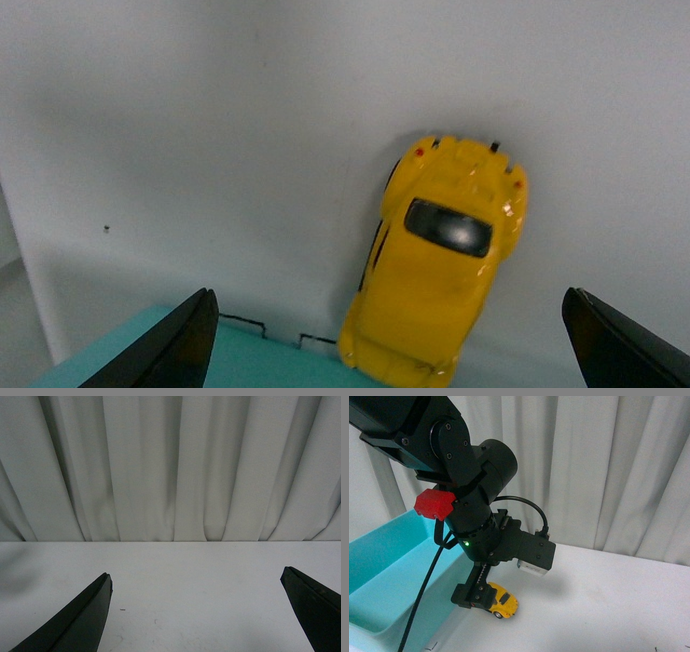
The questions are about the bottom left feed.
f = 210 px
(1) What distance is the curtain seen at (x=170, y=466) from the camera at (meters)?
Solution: Maybe 0.441m.
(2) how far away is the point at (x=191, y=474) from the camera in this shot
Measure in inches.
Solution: That's 16.9in.
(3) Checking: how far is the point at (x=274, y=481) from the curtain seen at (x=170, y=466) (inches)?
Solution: Around 8.7in, point to point.
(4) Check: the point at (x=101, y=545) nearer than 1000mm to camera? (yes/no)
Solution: yes
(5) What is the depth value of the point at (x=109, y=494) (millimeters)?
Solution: Depth: 485mm.
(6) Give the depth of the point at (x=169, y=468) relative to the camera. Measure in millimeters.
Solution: Its depth is about 444mm.
